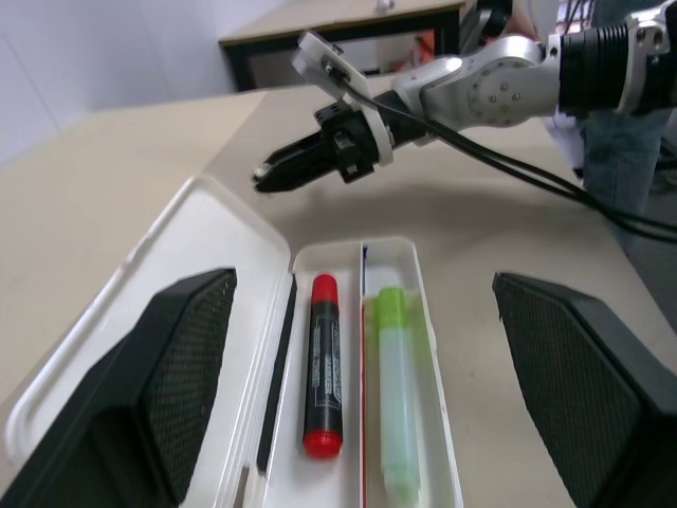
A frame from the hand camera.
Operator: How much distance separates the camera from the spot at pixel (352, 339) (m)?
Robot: 0.248 m
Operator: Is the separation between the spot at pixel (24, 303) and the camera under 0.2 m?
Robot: no
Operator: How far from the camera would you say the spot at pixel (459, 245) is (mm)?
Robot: 306 mm
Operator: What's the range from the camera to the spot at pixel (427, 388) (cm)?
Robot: 21.2 cm
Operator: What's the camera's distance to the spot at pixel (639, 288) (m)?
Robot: 0.249 m
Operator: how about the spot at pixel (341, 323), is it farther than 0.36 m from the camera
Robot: no
